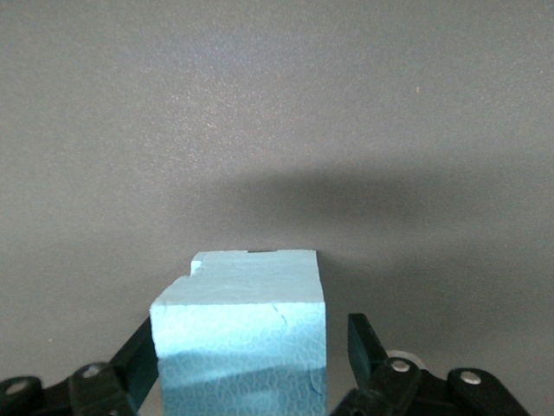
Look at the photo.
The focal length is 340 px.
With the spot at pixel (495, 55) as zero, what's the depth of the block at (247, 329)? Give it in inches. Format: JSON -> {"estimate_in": -1.4}
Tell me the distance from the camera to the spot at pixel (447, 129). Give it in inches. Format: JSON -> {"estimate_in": 5.9}
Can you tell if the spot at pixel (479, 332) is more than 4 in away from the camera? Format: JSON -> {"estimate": true}
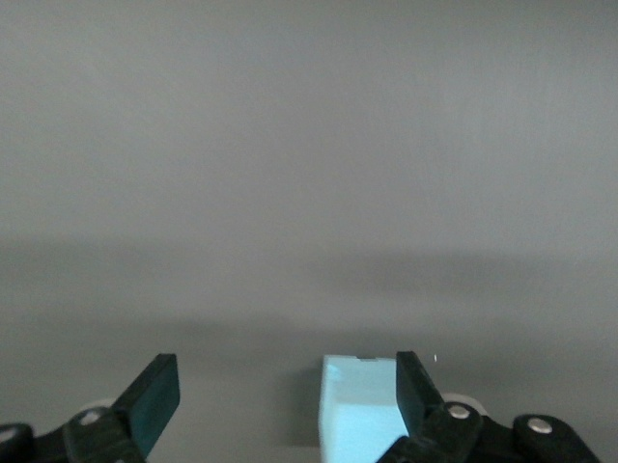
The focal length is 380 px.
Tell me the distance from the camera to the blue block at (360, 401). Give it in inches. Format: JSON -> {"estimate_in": 9.7}
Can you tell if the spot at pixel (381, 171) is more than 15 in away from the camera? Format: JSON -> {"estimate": false}
